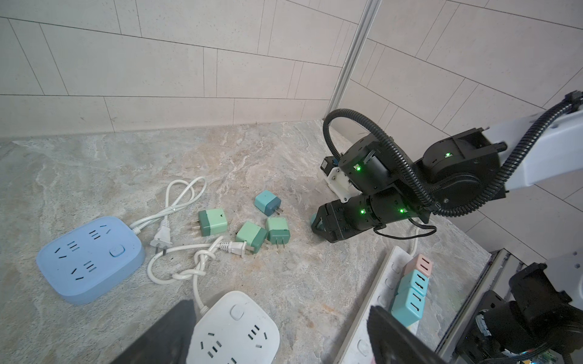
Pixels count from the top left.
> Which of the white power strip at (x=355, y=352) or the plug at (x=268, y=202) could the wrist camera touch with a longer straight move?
the plug
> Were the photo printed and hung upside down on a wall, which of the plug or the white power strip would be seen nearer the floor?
the plug
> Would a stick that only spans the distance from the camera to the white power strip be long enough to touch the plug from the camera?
no
